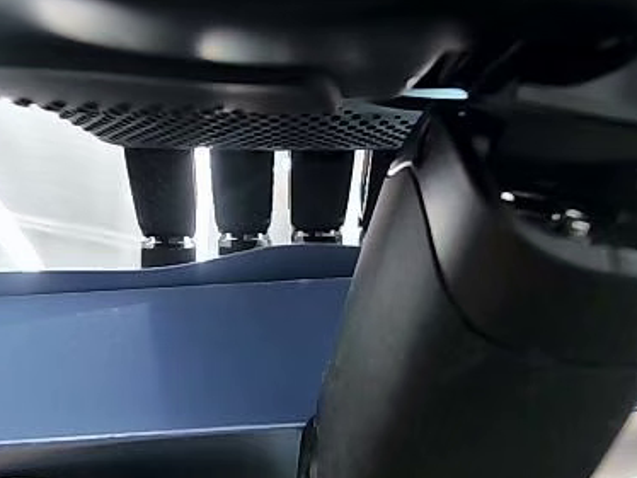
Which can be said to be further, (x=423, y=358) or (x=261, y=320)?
(x=261, y=320)

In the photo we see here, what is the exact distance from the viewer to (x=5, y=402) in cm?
11.3

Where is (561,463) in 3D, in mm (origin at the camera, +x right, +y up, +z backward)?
(30, -28, -67)

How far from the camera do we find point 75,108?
0.236 feet

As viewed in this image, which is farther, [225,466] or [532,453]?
[225,466]

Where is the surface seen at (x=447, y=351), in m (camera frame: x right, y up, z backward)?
(0.015, -0.014, -0.063)

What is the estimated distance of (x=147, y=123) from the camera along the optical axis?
0.08 m

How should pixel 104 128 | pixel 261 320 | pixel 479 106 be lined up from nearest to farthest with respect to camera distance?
pixel 479 106
pixel 104 128
pixel 261 320

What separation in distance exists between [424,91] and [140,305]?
0.08 metres

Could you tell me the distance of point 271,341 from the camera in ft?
0.38

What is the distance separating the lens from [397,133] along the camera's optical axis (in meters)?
0.09

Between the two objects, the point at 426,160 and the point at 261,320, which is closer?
the point at 426,160

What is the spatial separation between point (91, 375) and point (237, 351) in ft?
0.11

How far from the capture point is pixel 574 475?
6.9 cm

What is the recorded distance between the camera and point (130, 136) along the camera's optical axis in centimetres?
8.6

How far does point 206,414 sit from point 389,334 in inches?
2.29

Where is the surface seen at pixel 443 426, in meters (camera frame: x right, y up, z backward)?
(0.016, -0.024, -0.066)

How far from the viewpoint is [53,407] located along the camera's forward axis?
0.11 m

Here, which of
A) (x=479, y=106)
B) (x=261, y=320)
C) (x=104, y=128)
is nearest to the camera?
(x=479, y=106)

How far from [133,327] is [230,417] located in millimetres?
31

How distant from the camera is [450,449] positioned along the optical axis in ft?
0.22

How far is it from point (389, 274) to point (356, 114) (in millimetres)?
28

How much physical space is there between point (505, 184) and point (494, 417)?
0.092ft
